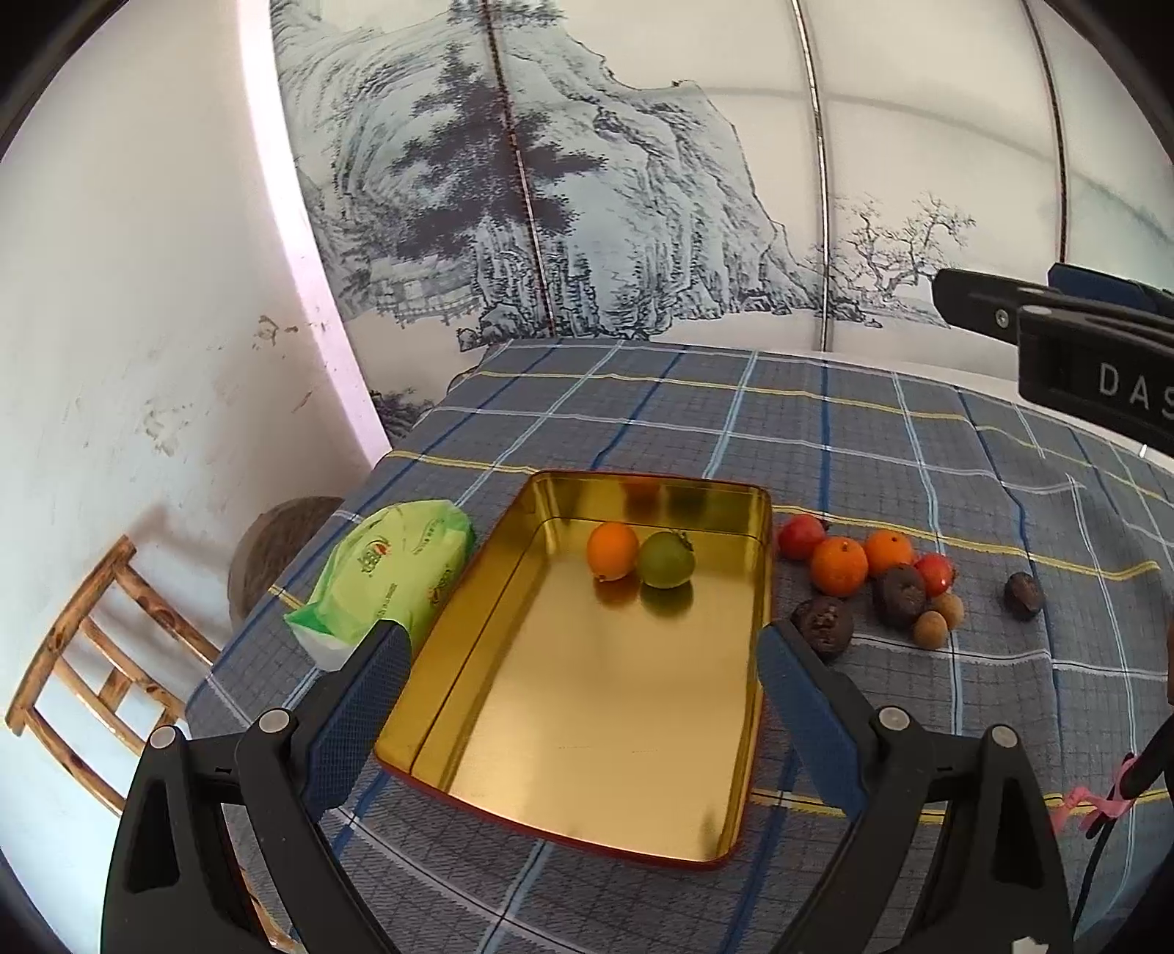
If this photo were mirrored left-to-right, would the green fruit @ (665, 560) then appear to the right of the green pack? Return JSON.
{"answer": "no"}
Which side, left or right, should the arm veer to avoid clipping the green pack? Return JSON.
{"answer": "right"}
